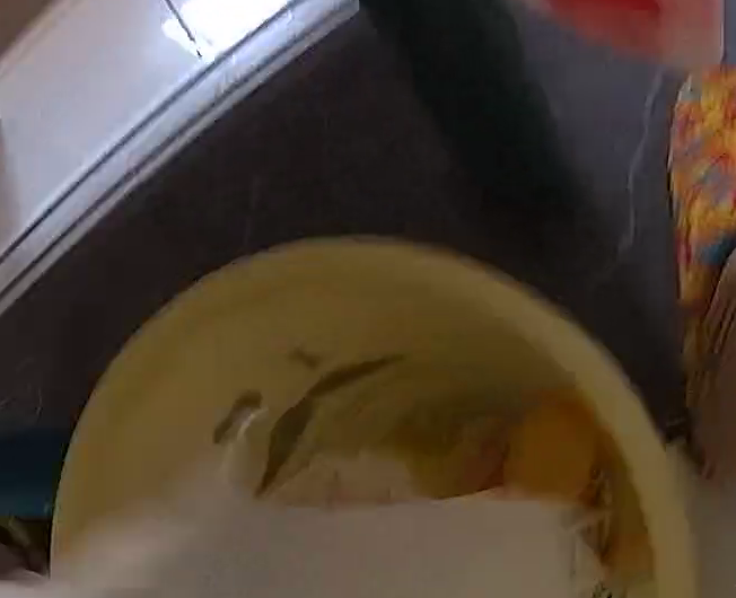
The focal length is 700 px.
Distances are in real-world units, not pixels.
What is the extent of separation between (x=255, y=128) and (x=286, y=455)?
0.319 m

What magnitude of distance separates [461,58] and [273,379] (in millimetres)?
161

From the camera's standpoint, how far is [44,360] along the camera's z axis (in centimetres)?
60.3

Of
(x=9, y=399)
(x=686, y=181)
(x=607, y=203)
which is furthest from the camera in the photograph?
(x=9, y=399)

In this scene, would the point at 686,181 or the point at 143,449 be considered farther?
the point at 686,181

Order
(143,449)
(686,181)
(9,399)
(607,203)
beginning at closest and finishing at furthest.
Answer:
(143,449) < (686,181) < (607,203) < (9,399)

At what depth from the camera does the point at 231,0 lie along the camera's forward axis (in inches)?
23.54

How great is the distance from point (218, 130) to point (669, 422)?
415 millimetres

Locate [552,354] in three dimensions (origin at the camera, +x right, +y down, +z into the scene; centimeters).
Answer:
(4.9, 1.3, 18.0)

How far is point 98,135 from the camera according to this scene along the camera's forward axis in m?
0.628

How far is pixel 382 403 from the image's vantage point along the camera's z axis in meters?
0.350

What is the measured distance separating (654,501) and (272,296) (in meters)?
0.135

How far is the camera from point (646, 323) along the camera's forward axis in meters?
0.407

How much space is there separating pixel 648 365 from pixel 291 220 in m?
0.278

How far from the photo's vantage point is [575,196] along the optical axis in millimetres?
444

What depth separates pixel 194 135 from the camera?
0.581 meters

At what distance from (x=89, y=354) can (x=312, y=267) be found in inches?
17.19

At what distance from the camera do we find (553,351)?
179 millimetres

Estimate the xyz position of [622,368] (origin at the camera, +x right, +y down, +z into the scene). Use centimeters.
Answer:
(15.9, 3.6, 41.1)

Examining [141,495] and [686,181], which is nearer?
[141,495]

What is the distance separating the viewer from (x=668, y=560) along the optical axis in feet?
0.524

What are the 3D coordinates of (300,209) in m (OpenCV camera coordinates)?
(-0.049, -0.069, 0.528)

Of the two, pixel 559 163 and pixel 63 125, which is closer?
pixel 559 163
